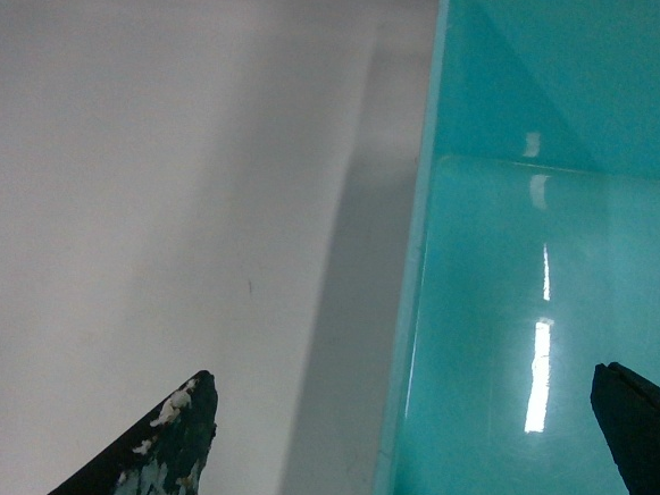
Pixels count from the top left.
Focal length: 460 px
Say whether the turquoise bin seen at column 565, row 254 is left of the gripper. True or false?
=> False.
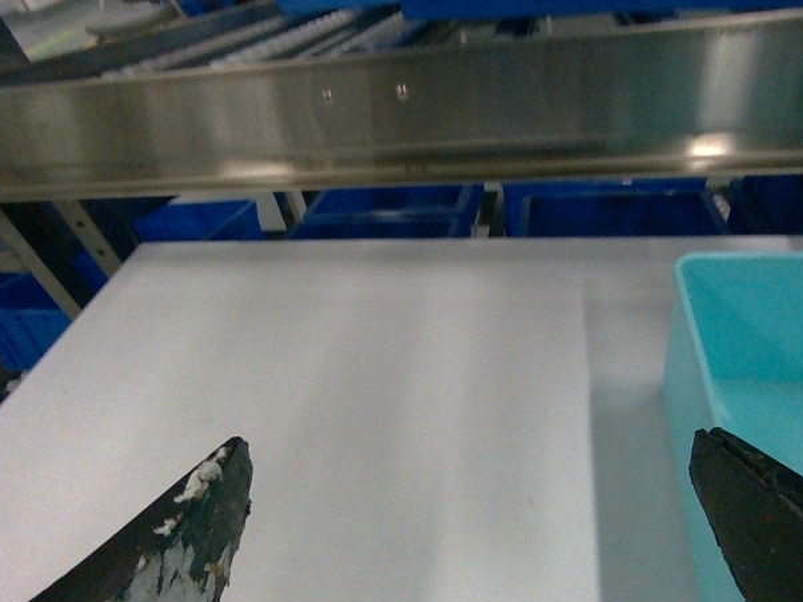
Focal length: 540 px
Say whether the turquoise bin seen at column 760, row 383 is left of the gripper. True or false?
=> False.
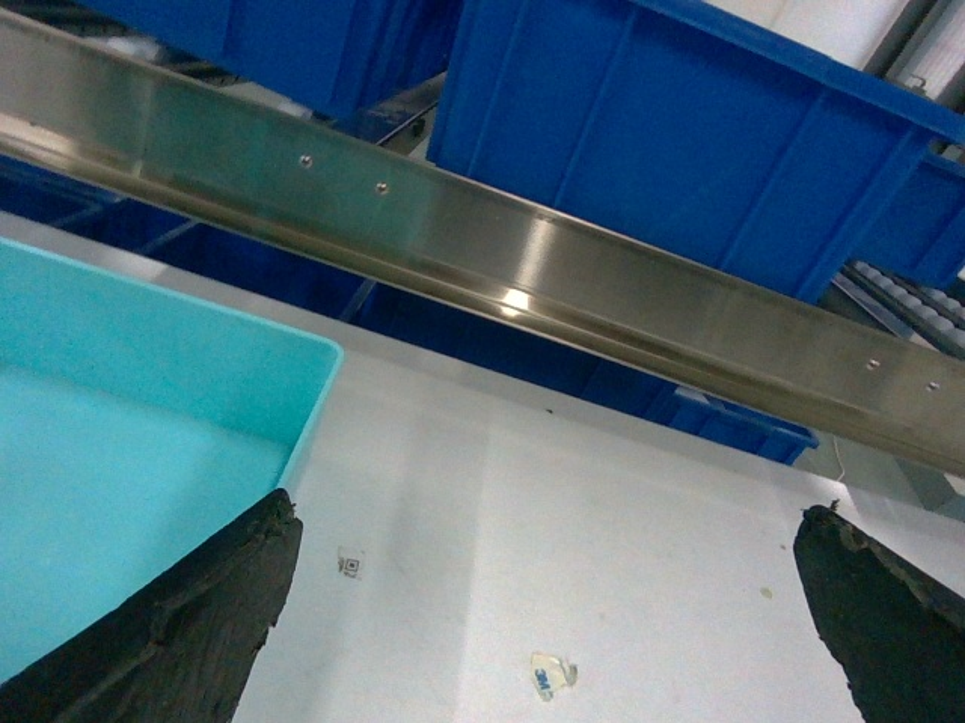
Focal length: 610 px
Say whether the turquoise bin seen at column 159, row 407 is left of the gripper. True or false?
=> True.
